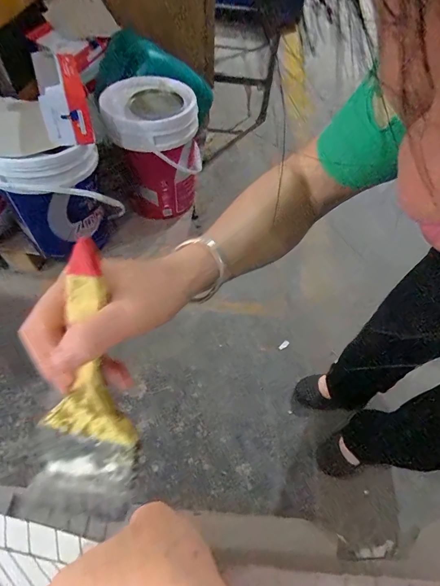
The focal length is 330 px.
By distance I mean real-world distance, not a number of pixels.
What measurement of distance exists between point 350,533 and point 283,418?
32.0cm

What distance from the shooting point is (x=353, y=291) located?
1.184 metres

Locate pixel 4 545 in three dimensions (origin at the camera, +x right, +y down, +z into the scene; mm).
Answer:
(-126, 148, 190)

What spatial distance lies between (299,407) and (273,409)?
83 millimetres

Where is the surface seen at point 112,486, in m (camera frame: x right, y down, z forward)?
(-0.076, 0.136, 0.229)

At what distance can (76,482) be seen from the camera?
23.2cm

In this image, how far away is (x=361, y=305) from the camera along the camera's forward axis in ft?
3.844

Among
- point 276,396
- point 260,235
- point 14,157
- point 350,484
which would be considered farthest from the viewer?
point 276,396

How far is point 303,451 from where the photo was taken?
95.0cm

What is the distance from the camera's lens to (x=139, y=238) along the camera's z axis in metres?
1.279

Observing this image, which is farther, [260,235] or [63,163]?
[63,163]

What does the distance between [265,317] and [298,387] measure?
0.854 feet

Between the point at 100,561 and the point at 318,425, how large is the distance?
0.943 metres

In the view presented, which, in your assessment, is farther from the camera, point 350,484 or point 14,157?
point 350,484

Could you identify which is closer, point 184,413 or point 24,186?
point 24,186

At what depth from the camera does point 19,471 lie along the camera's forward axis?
86.7 centimetres

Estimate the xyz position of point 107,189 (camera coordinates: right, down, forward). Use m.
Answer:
(-0.355, -0.327, 1.027)

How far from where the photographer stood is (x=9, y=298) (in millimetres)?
1214

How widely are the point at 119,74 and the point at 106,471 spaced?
59.07 inches

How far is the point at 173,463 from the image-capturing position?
90.0 centimetres

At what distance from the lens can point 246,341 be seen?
44.33 inches

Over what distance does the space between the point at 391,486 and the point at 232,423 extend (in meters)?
0.455

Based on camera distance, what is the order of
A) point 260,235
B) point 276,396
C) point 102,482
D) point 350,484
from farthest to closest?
point 276,396 → point 350,484 → point 260,235 → point 102,482
